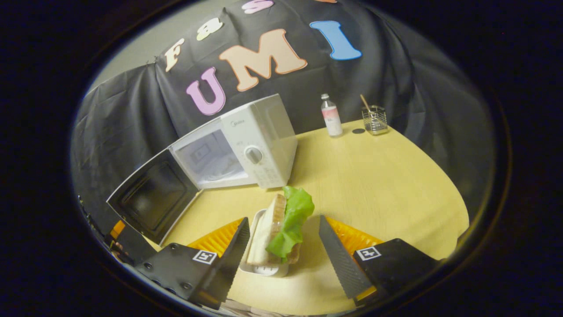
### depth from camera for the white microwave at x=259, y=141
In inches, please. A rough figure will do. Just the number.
12

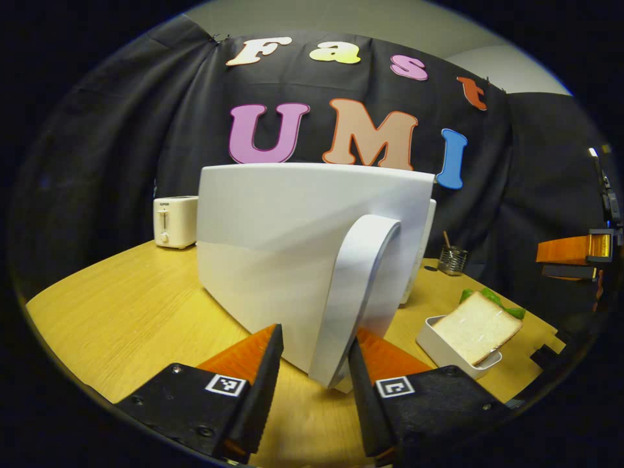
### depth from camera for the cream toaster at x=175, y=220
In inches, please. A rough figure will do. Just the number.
19

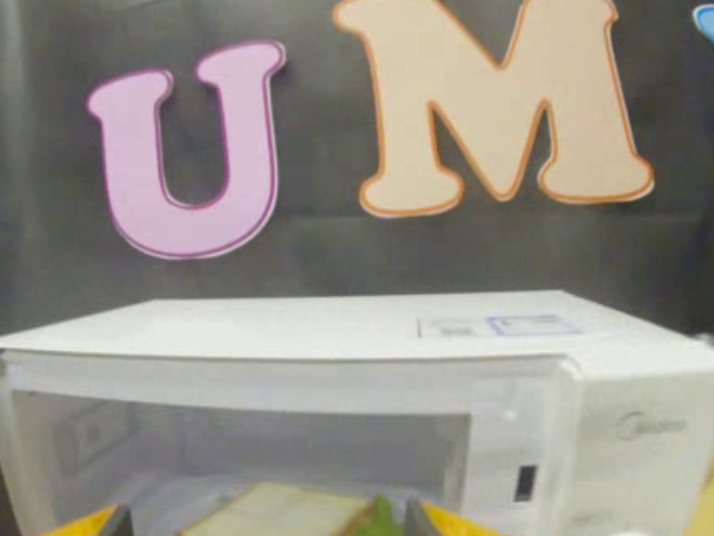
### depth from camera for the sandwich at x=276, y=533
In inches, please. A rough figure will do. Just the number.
12

